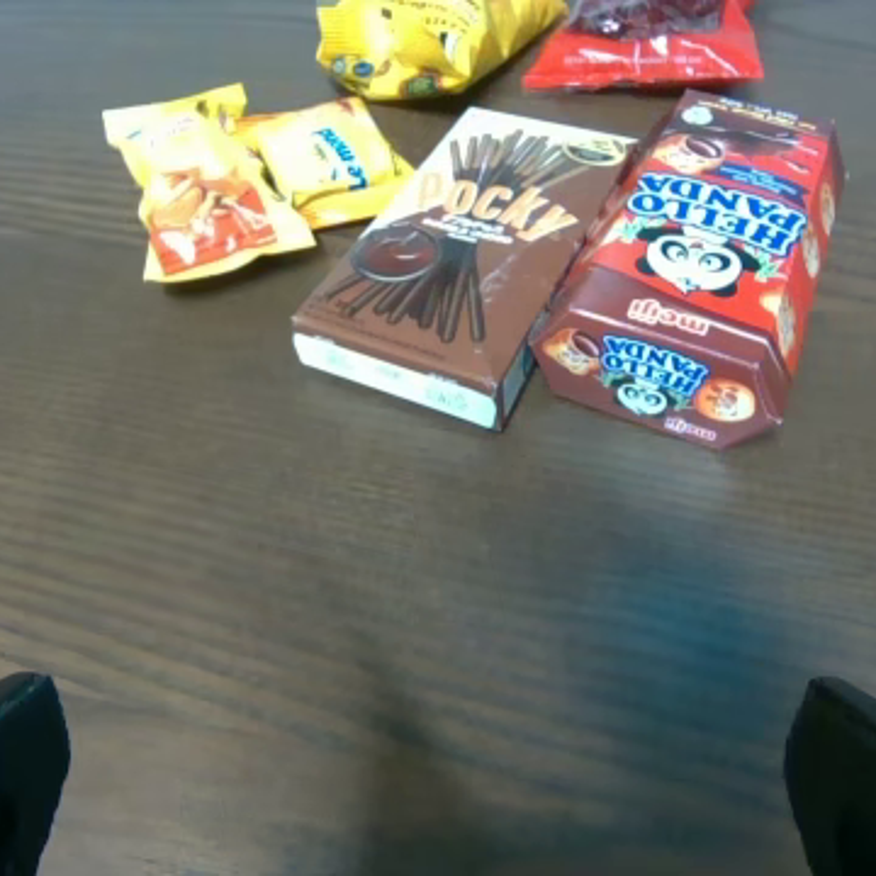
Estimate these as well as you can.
Q: In the wrist camera image, does the gripper need to move up or down to point straight at the yellow-orange packet at pixel <341, 171>?
A: up
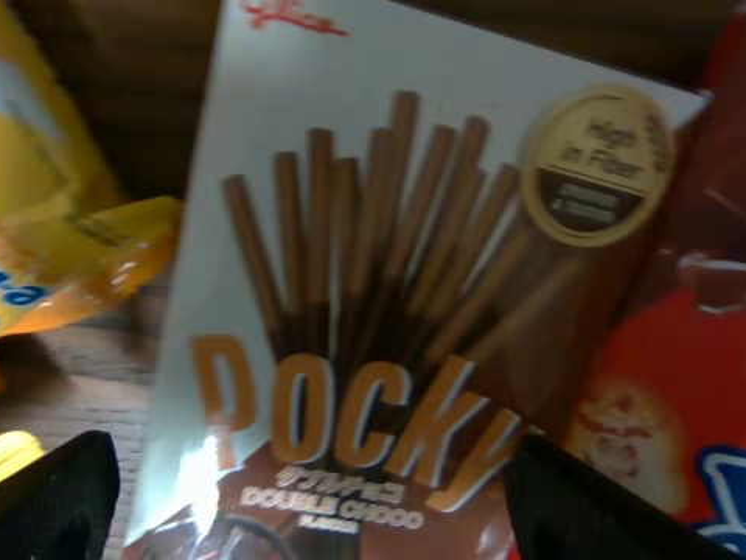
Q: In the wrist camera image, does the gripper need to move up or down to point straight at the Pocky box at pixel <434, 162>?
A: up
